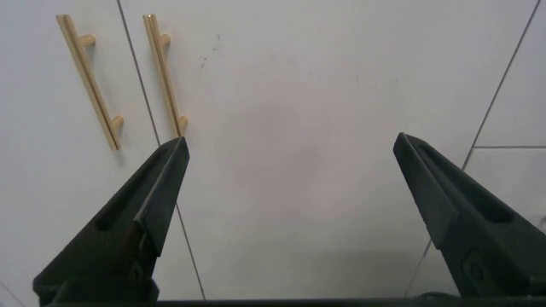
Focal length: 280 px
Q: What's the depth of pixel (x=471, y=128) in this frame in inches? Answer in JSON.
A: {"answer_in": 11.9}
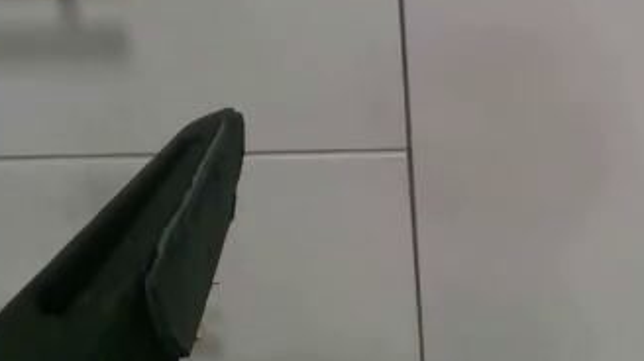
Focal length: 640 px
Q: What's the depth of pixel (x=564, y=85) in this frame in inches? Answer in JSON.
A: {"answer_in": 11.9}
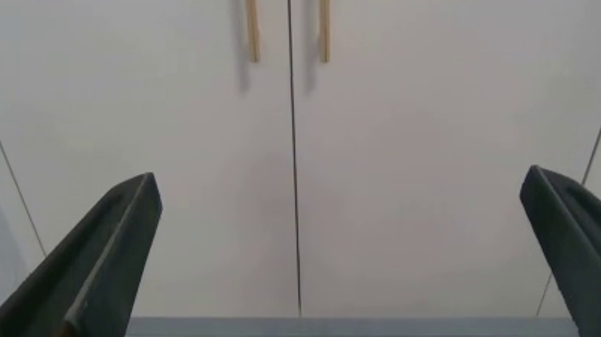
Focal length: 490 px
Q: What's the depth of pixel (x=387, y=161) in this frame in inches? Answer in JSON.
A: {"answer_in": 24.9}
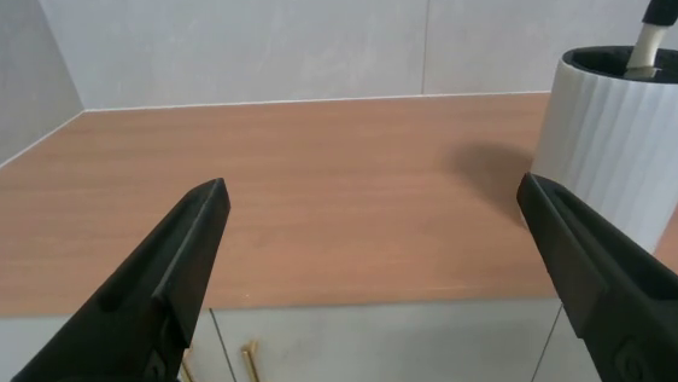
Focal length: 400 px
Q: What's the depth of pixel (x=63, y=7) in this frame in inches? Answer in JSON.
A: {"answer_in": 29.6}
